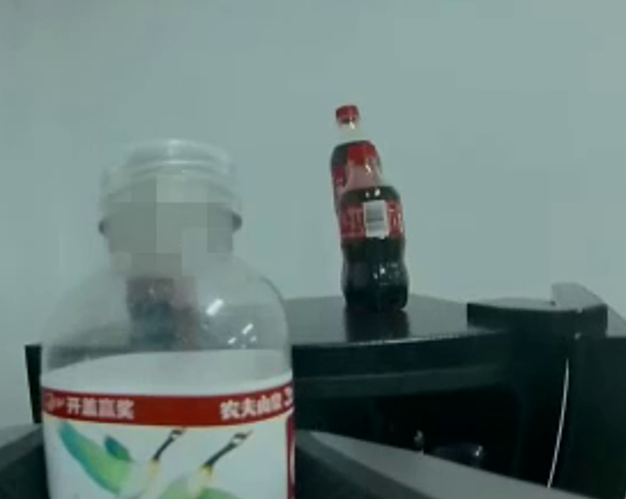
how far away is the surface at (100, 417) from the camera in this shot
Answer:
The range from the camera to the surface at (100, 417) is 5 centimeters.
how far away is the surface at (472, 215) from the camera in this shot
Answer:
The range from the camera to the surface at (472, 215) is 77 centimeters.
how far away is the surface at (81, 54) from the camera in this shot
Answer:
The range from the camera to the surface at (81, 54) is 80 centimeters.
how far away is the surface at (390, 201) from the camera in this shot
Answer:
The range from the camera to the surface at (390, 201) is 33 centimeters.
how far away is the surface at (97, 346) from the camera in this shot
Answer:
The range from the camera to the surface at (97, 346) is 6 centimeters.
how far away is the surface at (37, 104) from the camera in this shot
Answer:
The range from the camera to the surface at (37, 104) is 76 centimeters.
How much distance separates the camera from the surface at (344, 67)?
Answer:
The camera sees the surface at (344, 67) at a depth of 78 centimeters.
